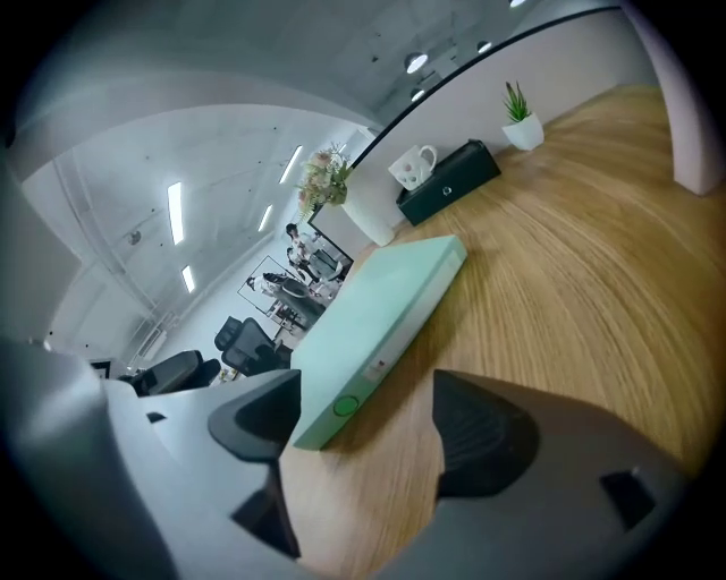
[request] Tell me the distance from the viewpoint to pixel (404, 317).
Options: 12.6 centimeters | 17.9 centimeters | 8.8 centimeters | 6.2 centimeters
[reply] 17.9 centimeters
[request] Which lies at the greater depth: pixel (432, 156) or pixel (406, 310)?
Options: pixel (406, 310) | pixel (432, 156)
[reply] pixel (432, 156)
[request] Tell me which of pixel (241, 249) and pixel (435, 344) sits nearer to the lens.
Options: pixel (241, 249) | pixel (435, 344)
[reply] pixel (435, 344)
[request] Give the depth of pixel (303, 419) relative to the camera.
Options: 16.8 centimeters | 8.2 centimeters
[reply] 16.8 centimeters
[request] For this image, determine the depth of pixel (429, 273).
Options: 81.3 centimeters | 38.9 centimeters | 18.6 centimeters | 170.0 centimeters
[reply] 18.6 centimeters
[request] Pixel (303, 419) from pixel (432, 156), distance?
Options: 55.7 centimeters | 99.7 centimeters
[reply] 55.7 centimeters
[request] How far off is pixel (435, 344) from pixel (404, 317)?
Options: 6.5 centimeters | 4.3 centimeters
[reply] 4.3 centimeters
